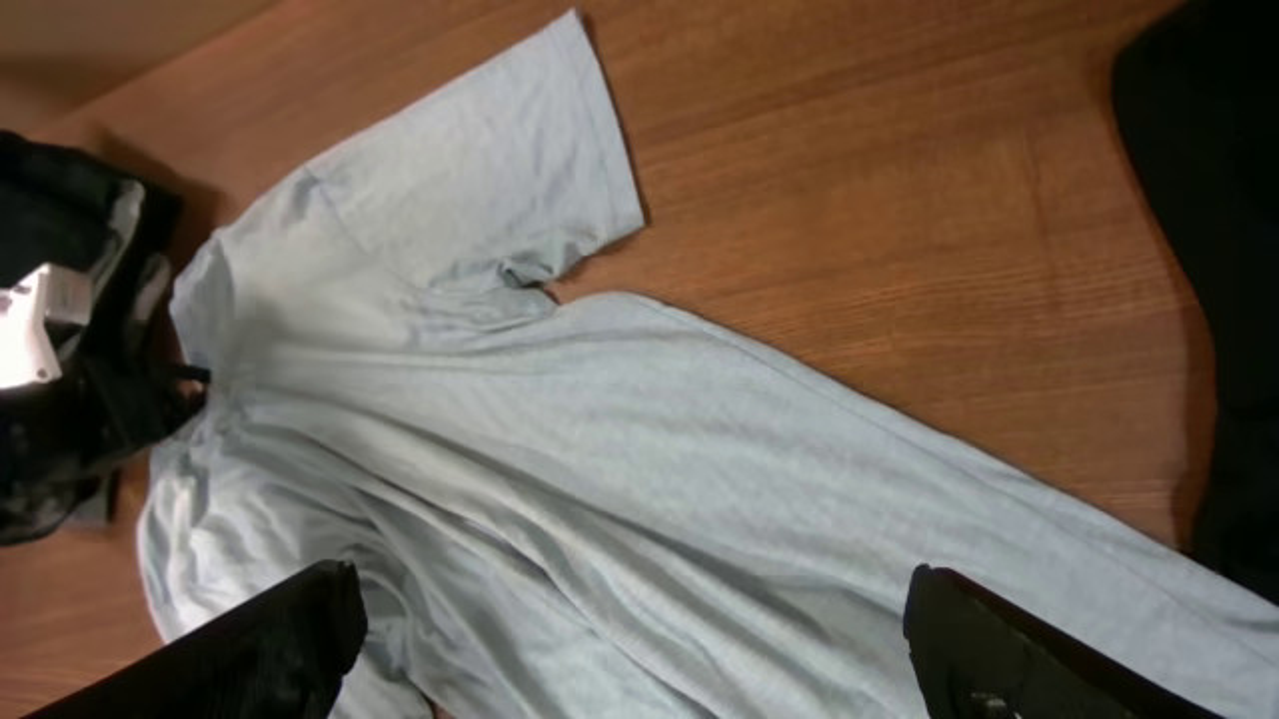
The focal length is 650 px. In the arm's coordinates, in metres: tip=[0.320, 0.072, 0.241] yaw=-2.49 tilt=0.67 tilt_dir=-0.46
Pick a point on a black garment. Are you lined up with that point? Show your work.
Black garment: pixel (1196, 70)
Spot straight below the gripper: (800, 501)
Offset right in the picture ≈ 0.181 m
Offset up in the picture ≈ 0.194 m
Picture right, in the arm's axes = (cos(yaw), sin(yaw)) = (cos(-2.49), sin(-2.49)) = (-0.795, -0.606)
Picture up, in the arm's axes = (-sin(yaw), cos(yaw)) = (0.606, -0.795)
Move = offset right · picture right + offset up · picture up = 0.181 · (-0.795, -0.606) + 0.194 · (0.606, -0.795) = (-0.026, -0.264) m
Goal = tip + move = (0.320, 0.072) + (-0.026, -0.264) = (0.294, -0.192) m
Length of the move = √((-0.026)² + (-0.264)²) = 0.265 m
Lined up (within 0.02 m)? 0.265 ≥ 0.02, so no
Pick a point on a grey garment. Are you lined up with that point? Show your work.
Grey garment: pixel (636, 518)
Spot straight below the gripper: (800, 501)
Offset right in the picture ≈ -0.088 m
Offset up in the picture ≈ -0.010 m
Picture right, in the arm's axes = (cos(yaw), sin(yaw)) = (cos(-2.49), sin(-2.49)) = (-0.795, -0.606)
Picture up, in the arm's axes = (-sin(yaw), cos(yaw)) = (0.606, -0.795)
Move = offset right · picture right + offset up · picture up = -0.088 · (-0.795, -0.606) + (-0.010) · (0.606, -0.795) = (0.064, 0.061) m
Goal = tip + move = (0.320, 0.072) + (0.064, 0.061) = (0.384, 0.133) m
Length of the move = √(0.064² + 0.061²) = 0.088 m
Lined up (within 0.02 m)? 0.088 ≥ 0.02, so no
